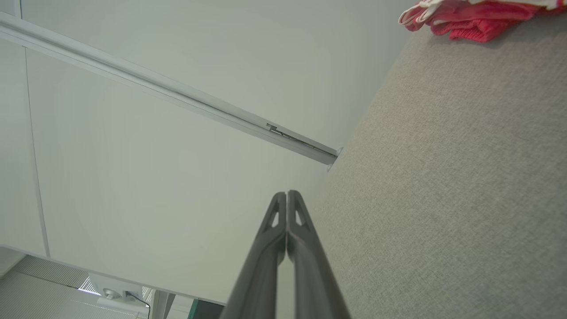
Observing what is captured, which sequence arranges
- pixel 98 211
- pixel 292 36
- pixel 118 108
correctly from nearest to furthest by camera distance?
pixel 292 36, pixel 118 108, pixel 98 211

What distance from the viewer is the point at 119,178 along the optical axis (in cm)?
63.1

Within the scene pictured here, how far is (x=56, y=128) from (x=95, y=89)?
18.3 cm

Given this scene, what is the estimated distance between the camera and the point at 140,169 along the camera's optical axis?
0.61m

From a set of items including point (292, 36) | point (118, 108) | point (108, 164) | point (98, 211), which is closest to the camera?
point (292, 36)

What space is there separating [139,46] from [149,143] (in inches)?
9.02

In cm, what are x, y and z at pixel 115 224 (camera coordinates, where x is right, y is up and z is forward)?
(-55.6, -16.0, 71.6)

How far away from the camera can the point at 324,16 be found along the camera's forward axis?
455mm

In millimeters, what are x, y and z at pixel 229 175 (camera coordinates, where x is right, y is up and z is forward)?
(-157, 5, 641)

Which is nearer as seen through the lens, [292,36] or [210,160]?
[292,36]

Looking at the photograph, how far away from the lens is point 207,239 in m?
0.76

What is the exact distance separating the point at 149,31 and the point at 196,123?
0.706 ft

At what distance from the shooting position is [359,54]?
500 millimetres

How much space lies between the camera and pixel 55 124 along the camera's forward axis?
55.7 cm

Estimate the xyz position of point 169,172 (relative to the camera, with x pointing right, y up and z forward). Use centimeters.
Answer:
(-32.1, 1.4, 61.7)

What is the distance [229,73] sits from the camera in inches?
20.04

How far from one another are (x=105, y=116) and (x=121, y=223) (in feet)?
1.20

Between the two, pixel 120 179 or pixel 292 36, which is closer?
pixel 292 36

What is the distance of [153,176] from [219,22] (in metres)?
0.44

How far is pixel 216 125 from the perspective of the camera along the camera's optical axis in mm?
584

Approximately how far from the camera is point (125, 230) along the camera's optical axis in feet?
2.40

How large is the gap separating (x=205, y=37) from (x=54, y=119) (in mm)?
467

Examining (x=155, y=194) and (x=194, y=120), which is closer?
(x=194, y=120)
